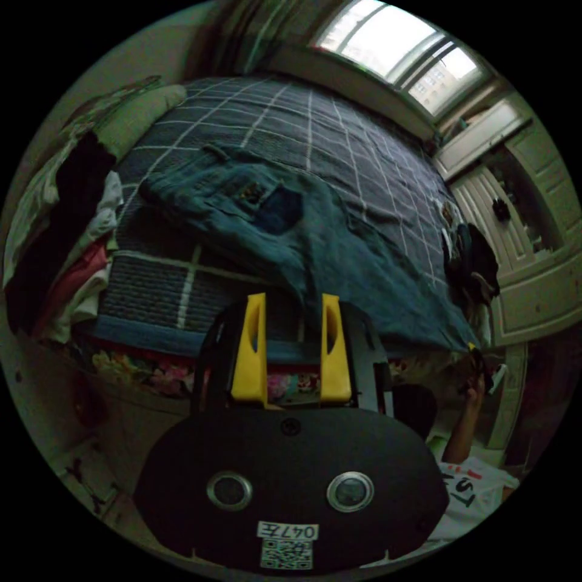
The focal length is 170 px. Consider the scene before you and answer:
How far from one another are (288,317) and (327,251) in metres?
0.16

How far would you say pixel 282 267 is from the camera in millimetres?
252

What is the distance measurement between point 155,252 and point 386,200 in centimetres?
71.3

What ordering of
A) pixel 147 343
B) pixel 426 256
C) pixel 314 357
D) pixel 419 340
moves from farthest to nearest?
pixel 426 256 → pixel 419 340 → pixel 314 357 → pixel 147 343

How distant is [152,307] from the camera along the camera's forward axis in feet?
0.66

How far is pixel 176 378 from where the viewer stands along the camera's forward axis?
202mm

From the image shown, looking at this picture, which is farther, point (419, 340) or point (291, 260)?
point (419, 340)

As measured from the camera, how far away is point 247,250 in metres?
0.24

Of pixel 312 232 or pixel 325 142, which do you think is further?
pixel 325 142

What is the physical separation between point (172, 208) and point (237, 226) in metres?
0.12

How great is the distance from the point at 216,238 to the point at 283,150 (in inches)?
14.69

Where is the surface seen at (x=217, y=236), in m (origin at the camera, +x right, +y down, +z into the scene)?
(-0.112, -0.087, 0.227)

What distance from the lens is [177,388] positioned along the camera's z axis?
0.20 m

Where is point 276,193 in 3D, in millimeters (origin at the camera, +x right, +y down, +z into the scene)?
(-37, -205, 306)

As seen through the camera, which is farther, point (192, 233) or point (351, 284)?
point (351, 284)

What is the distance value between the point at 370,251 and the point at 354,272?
0.09 m

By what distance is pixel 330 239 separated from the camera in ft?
1.13

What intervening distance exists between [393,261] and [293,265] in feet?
1.02

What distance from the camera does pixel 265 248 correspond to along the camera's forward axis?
0.25m

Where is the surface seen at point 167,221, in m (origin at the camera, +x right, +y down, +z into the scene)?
(-0.219, -0.128, 0.230)

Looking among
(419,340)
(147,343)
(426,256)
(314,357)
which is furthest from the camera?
(426,256)

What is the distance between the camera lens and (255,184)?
28.6 cm

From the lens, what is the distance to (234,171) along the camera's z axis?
26.9cm
